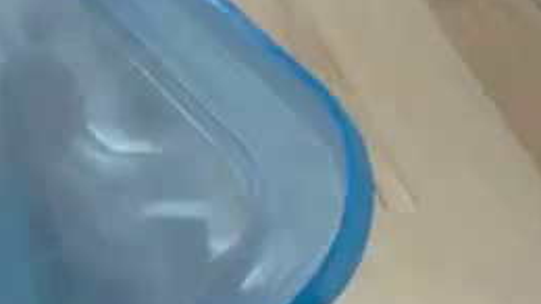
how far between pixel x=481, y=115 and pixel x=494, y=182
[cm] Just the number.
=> 3.1
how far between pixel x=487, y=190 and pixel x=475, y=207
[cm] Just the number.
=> 0.9
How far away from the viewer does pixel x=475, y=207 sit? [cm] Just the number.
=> 24.6
